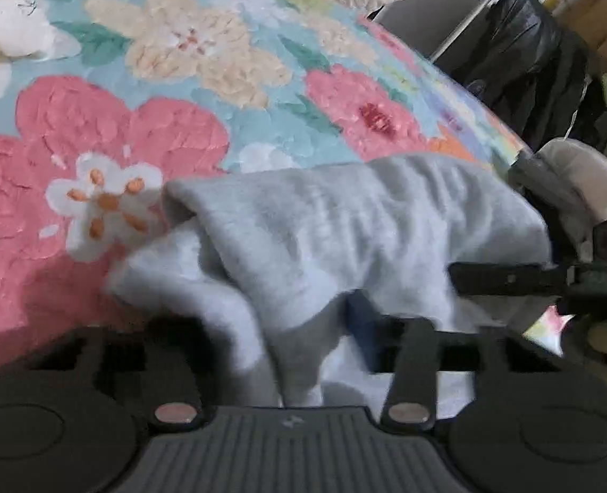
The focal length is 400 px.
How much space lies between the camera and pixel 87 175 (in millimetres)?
139

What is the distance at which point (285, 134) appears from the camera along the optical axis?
0.242 meters

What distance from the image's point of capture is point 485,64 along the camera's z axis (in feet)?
3.472

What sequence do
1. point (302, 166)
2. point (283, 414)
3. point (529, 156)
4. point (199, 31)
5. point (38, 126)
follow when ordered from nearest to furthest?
point (283, 414) → point (38, 126) → point (302, 166) → point (199, 31) → point (529, 156)

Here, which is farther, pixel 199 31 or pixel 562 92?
pixel 562 92

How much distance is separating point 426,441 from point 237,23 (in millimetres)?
349

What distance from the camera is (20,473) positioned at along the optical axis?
0.041 meters

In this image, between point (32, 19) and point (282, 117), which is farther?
point (282, 117)

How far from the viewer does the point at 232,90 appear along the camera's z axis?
238 millimetres

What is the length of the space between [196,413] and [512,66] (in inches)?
53.45

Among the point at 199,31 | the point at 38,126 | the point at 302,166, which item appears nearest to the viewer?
the point at 38,126

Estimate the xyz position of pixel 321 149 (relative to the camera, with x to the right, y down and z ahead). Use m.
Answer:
(0.012, -0.065, 0.257)

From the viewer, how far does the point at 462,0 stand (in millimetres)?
1138

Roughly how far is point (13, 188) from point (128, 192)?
1.92 inches

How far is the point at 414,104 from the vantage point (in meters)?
0.457

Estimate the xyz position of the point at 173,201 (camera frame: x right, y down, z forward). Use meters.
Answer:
(-0.048, -0.016, 0.140)

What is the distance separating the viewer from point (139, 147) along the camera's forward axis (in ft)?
0.538

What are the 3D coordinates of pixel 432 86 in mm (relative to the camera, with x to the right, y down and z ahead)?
(223, -267, 607)

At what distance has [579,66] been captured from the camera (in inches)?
42.67

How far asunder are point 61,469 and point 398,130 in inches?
14.76

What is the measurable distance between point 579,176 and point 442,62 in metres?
0.860

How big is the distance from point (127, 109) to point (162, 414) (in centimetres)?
15.9

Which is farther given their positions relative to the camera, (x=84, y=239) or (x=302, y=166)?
(x=302, y=166)
